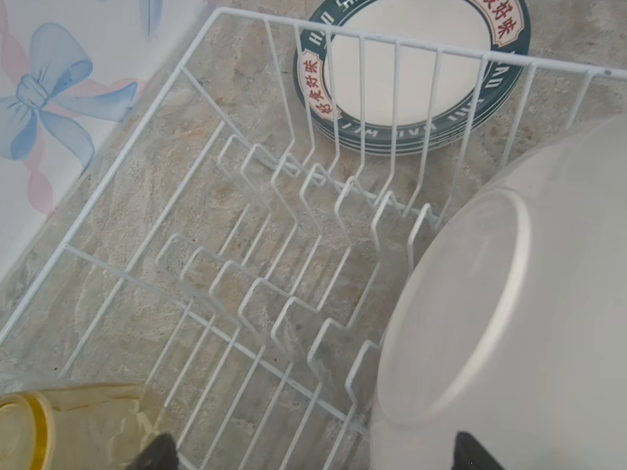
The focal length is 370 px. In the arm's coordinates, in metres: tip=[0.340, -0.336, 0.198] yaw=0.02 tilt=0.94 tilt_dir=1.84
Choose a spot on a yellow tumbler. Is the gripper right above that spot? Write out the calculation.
Yellow tumbler: at (39, 457)
Where the gripper would land: (393, 435)
Offset right in the image ~ -0.173 m
Offset up in the image ~ -0.008 m
Image right, in the arm's axes = (cos(yaw), sin(yaw)) = (cos(0.02), sin(0.02)) = (1.000, 0.020)
Image up, in the arm's axes = (-sin(yaw), cos(yaw)) = (-0.020, 1.000)
Move = offset right * image right + offset up * image up = -0.173 * (1.000, 0.020) + (-0.008) * (-0.020, 1.000) = (-0.173, -0.011) m
Goal = tip + move = (0.340, -0.336) + (-0.173, -0.011) = (0.167, -0.347) m
Length of the move = sqrt((-0.173)**2 + (-0.011)**2) = 0.173 m
Lined up (within 0.02 m)? 0.173 >= 0.02, so no
